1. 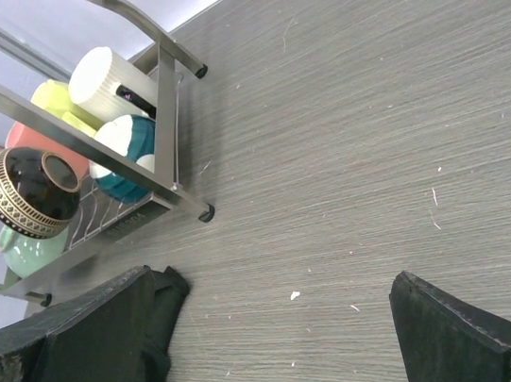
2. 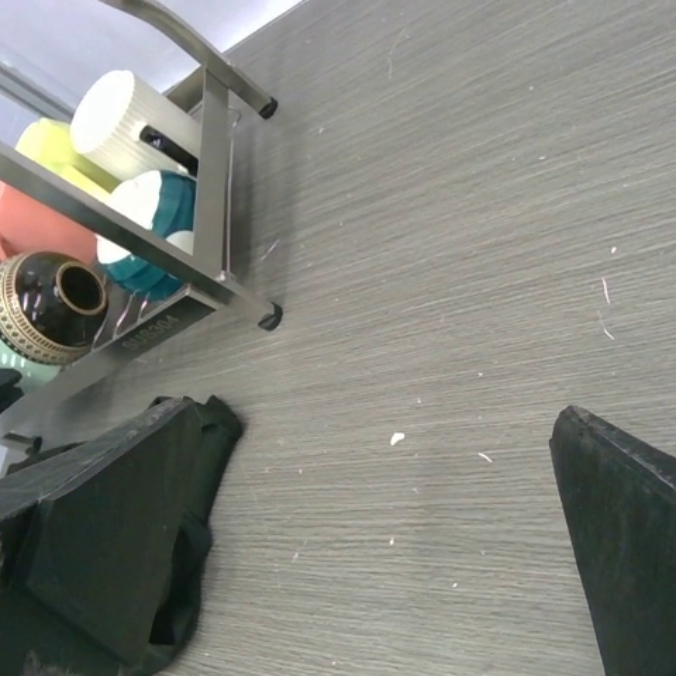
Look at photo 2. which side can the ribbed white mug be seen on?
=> Left.
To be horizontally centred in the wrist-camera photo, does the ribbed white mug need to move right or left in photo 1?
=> Right.
